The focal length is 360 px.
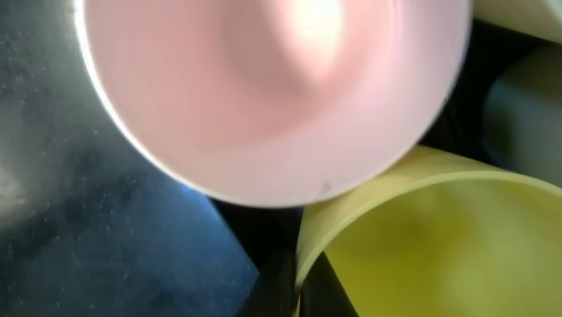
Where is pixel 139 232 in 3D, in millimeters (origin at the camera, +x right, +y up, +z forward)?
(-73, -38, 184)

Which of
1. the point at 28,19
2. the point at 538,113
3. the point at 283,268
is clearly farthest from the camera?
the point at 28,19

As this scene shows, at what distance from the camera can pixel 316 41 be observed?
135 mm

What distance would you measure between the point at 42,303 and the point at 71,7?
6.19 inches

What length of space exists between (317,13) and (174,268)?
14.5 centimetres

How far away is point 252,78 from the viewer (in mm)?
137

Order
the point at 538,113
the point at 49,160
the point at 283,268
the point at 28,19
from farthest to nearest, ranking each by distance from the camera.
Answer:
the point at 49,160
the point at 28,19
the point at 538,113
the point at 283,268

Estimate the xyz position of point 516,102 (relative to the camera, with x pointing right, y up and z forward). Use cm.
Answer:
(8.6, 2.0, 13.1)

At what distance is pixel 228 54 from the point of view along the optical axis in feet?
0.43

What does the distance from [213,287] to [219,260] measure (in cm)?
1.7

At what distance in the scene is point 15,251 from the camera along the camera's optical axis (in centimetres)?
18.5

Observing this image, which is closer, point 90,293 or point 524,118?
point 524,118

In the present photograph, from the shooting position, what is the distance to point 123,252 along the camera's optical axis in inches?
7.40

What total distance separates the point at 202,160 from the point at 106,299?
15.6 cm

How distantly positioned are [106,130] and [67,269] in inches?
3.27

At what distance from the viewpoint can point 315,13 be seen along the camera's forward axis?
130 millimetres

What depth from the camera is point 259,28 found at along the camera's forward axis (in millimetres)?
132

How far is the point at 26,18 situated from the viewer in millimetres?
149

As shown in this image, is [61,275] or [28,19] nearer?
[28,19]

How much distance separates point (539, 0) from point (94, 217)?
192mm

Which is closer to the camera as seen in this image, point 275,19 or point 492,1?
point 492,1

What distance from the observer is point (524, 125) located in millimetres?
124

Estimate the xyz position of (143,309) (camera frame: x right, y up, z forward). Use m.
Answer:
(-0.077, -0.085, 0.201)
